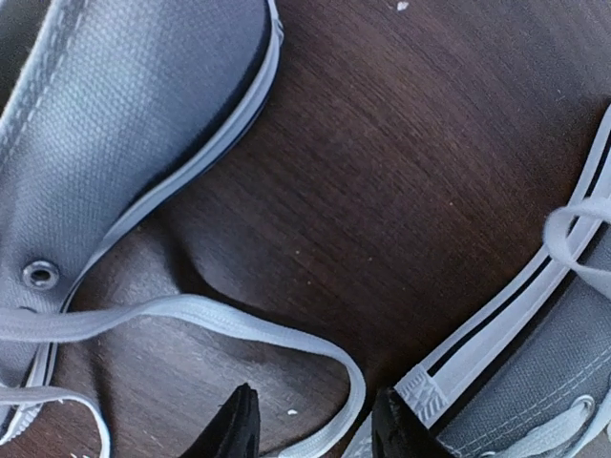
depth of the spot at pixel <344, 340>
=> 10.7 centimeters
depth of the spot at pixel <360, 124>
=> 9.4 centimeters
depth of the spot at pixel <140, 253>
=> 9.6 centimeters
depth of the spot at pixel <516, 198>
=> 10.3 centimeters
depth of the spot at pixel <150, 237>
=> 9.5 centimeters
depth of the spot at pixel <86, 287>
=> 9.6 centimeters
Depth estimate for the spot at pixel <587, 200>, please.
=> 10.3 centimeters
